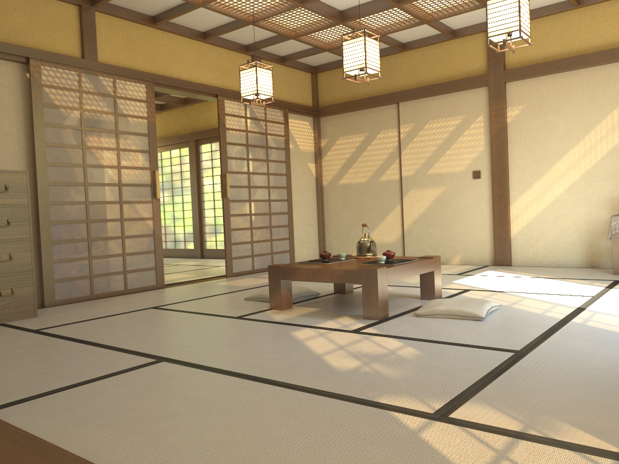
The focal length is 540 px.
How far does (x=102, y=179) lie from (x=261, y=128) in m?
2.48

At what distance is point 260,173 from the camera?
716cm

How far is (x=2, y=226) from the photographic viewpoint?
13.6ft

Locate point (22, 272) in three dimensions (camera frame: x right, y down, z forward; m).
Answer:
(-2.29, 0.33, 4.28)

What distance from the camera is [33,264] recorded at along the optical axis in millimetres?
4346

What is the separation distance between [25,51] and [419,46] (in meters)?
4.68

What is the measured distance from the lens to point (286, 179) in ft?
24.8

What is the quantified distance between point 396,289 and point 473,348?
220 cm

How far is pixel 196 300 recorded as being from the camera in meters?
4.87

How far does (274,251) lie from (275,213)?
0.52m

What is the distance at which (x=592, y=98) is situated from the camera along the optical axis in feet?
19.5

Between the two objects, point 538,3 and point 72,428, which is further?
point 538,3

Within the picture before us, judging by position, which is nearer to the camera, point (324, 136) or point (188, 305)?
point (188, 305)

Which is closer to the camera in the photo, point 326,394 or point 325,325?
point 326,394

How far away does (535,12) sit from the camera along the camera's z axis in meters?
6.18

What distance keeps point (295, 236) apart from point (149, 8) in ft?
11.8

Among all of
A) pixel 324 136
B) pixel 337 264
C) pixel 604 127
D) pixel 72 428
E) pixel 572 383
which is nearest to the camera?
pixel 72 428

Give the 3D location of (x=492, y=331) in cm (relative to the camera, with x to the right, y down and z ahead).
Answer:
(108, 59, 316)

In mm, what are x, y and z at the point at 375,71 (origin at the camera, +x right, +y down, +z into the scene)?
(538, -1304, 4355)

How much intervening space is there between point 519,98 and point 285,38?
2.92 metres

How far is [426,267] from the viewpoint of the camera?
13.7ft

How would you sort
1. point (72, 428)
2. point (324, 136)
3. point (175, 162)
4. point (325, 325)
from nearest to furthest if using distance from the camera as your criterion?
point (72, 428)
point (325, 325)
point (324, 136)
point (175, 162)

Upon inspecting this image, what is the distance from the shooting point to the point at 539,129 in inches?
248
